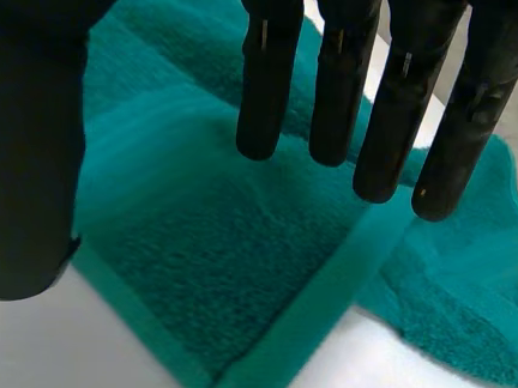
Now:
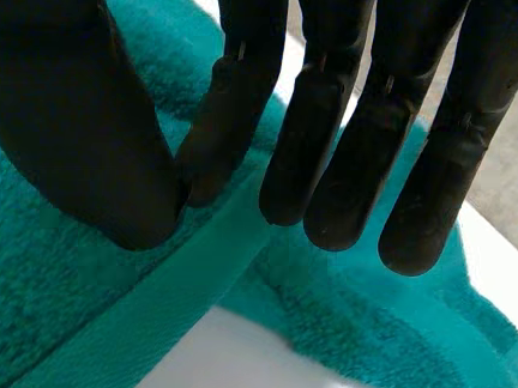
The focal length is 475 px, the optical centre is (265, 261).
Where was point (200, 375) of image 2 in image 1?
[346, 353]
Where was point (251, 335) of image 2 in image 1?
[374, 325]
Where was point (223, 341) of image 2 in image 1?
[357, 329]
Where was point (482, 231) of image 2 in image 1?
out of view
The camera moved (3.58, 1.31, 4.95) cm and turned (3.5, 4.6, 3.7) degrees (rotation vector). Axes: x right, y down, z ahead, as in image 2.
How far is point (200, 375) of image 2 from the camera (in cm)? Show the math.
Same point in image 1: (346, 353)
Lens distortion: small
With the camera's turn undone = (346, 353) rotated by (-3.5, -4.6, -3.7) degrees = (315, 378)
Parallax in x = 315 - 200 = 115 px
Pixels from centre = 315 - 265 = 50 px
Depth = (focal length × move right - pixels from centre × move ahead) / parallax = (475 × 3.58 - 50 × 4.95) / 115 = (1700.5 - 247.5) / 115 = 1453 / 115 = 12.6 cm
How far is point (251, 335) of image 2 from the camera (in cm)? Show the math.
Same point in image 1: (374, 325)
Lens distortion: small
With the camera's turn undone = (374, 325) rotated by (-3.5, -4.6, -3.7) degrees = (340, 348)
Parallax in x = 340 - 251 = 89 px
Pixels from centre = 340 - 265 = 75 px
Depth = (focal length × move right - pixels from centre × move ahead) / parallax = (475 × 3.58 - 75 × 4.95) / 89 = (1700.5 - 371.25) / 89 = 1329.25 / 89 = 14.9 cm
